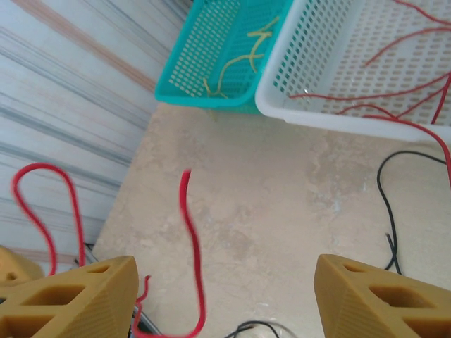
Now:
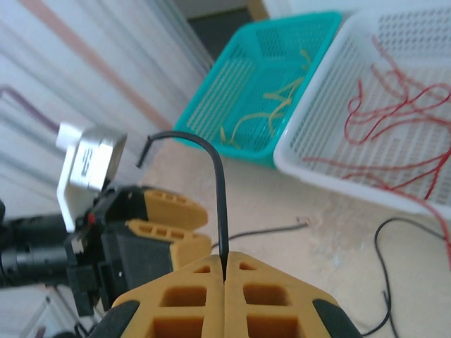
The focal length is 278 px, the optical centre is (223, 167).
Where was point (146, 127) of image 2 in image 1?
[135, 91]
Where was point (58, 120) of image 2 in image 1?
[39, 96]
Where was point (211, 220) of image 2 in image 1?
[205, 181]
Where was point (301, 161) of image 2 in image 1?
[290, 101]
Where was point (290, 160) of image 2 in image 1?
[274, 101]
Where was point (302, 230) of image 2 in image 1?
[299, 178]
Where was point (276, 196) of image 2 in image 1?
[270, 145]
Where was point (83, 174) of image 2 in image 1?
moved
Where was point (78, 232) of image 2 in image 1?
moved
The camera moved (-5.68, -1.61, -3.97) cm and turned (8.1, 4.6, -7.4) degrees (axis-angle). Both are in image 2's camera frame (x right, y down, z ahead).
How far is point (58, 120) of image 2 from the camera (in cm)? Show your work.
In image 1: (39, 96)
Lens distortion: small
Corrected for the turn = (39, 96) rotated by (-8.1, -4.6, 7.4) degrees = (21, 109)
Parallax in x = 21 - 58 = -37 px
Pixels from centre = 21 - 223 = -202 px
Depth = (focal length × move right - pixels from centre × move ahead) / parallax = (278 × (-5.68) - (-202) × (-3.97)) / (-37) = (-1579.04 - 801.94) / (-37) = -2380.98 / (-37) = 64.4 cm
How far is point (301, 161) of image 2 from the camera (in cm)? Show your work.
In image 1: (290, 101)
Lens distortion: small
Corrected for the turn = (290, 101) rotated by (-8.1, -4.6, 7.4) degrees = (271, 149)
Parallax in x = 271 - 301 = -30 px
Pixels from centre = 271 - 223 = 48 px
Depth = (focal length × move right - pixels from centre × move ahead) / parallax = (278 × (-5.68) - 48 × (-3.97)) / (-30) = (-1579.04 - (-190.56)) / (-30) = -1388.48 / (-30) = 46.3 cm
